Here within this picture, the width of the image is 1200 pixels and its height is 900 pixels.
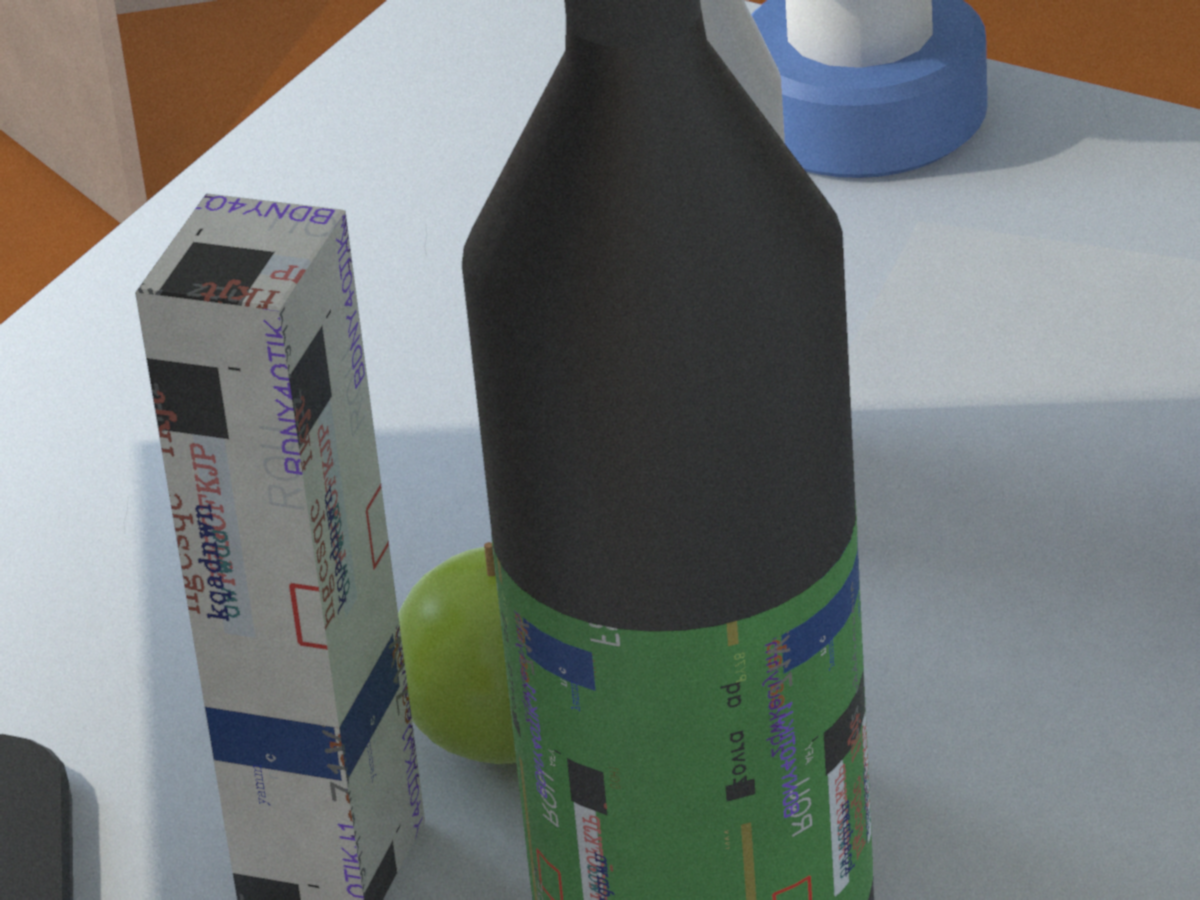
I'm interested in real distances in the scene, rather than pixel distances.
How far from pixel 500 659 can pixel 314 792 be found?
0.231ft

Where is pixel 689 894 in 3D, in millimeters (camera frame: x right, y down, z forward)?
(22, 108, 1020)

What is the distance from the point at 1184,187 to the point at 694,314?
0.500 meters

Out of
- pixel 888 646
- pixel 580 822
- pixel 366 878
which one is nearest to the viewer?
pixel 580 822

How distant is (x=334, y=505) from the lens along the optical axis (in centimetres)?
106.0

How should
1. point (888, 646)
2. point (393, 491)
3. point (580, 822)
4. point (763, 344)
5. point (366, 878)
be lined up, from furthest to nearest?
point (393, 491) → point (888, 646) → point (366, 878) → point (580, 822) → point (763, 344)

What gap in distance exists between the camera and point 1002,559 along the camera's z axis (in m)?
1.235

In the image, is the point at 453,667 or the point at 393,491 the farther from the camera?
the point at 393,491

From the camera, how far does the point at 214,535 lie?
105.8cm

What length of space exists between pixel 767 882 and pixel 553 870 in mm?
55

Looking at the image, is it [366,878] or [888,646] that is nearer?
[366,878]

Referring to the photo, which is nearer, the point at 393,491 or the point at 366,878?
the point at 366,878

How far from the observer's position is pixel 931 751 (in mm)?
1168

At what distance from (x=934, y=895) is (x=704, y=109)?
0.285m

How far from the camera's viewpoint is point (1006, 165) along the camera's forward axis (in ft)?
4.623

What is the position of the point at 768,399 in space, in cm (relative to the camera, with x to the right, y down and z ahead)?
(3.8, -1.1, 94.2)

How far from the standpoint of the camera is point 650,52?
0.913m

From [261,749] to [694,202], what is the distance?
0.246 m

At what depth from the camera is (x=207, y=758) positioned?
1189mm

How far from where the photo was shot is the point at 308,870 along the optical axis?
112.0 centimetres

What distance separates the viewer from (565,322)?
92.9 centimetres

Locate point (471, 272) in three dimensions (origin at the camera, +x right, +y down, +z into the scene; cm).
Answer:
(-2.9, -4.0, 95.3)

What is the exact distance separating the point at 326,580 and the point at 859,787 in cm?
14.5
